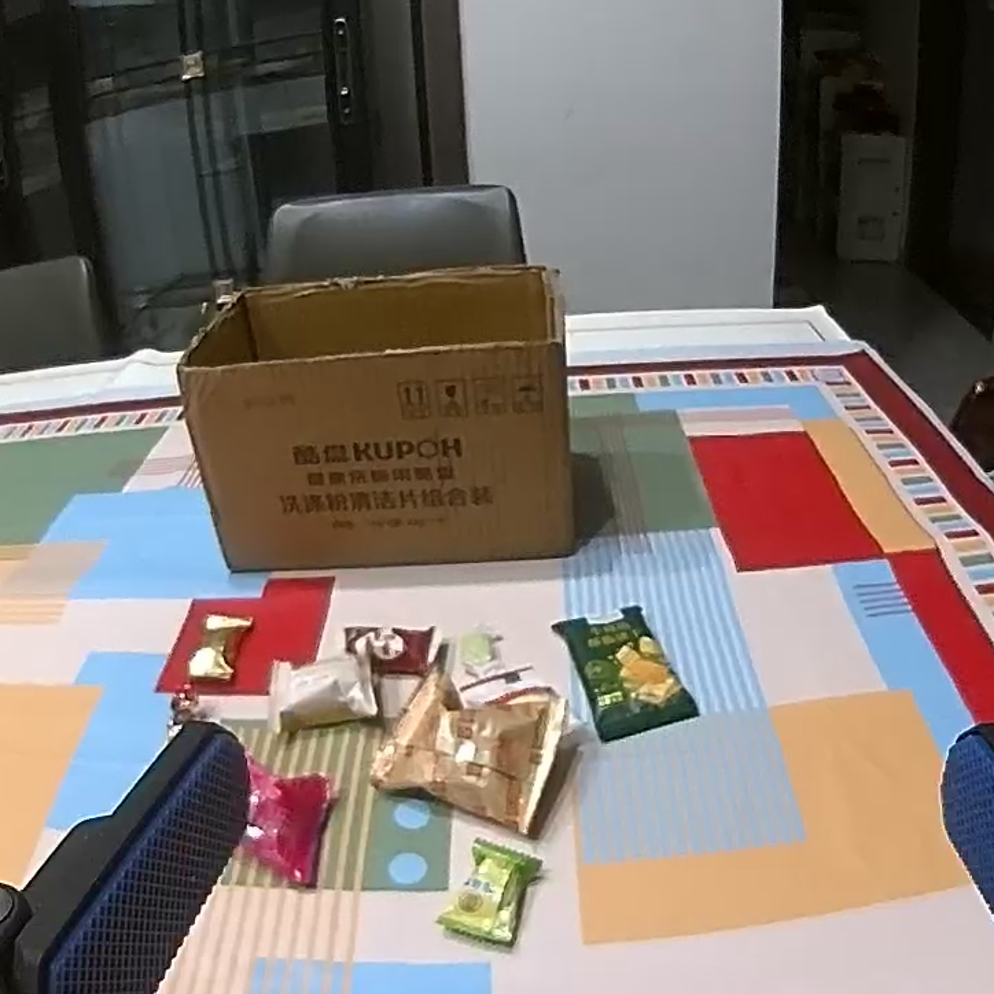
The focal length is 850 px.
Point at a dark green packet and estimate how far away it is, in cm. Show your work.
Location: (633, 691)
Opposite edges: (584, 686), (664, 653)
Span in pixels = sqrt((664 - 584)^2 + (686 - 653)^2) = 87 px
Real span ≈ 4.6 cm
Depth = focal length * real span / span in pixels = 850 * 4.6 / 87 = 44.9 cm
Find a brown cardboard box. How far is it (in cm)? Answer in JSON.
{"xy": [359, 418], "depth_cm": 47.3}
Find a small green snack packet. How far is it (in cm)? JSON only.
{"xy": [488, 908], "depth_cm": 31.2}
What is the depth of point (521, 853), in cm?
33.2
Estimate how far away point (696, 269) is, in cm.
162.9
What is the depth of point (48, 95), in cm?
148.0
